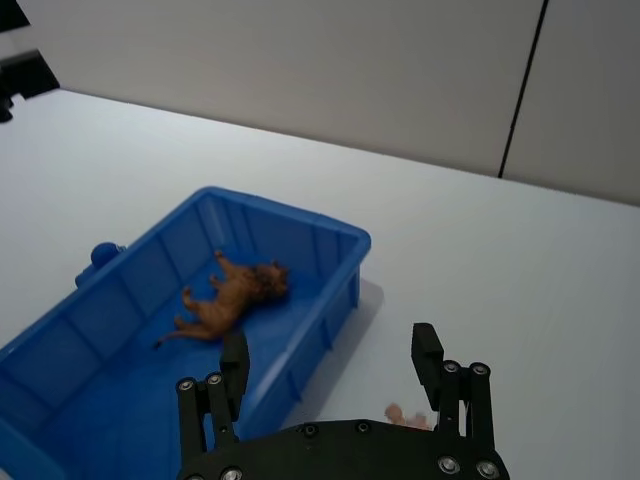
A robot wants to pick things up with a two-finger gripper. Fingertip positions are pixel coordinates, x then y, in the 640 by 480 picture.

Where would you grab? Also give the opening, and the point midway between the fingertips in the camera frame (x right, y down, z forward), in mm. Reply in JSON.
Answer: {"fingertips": [[191, 292], [252, 323]], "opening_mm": 72, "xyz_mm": [-85, 59, 345]}

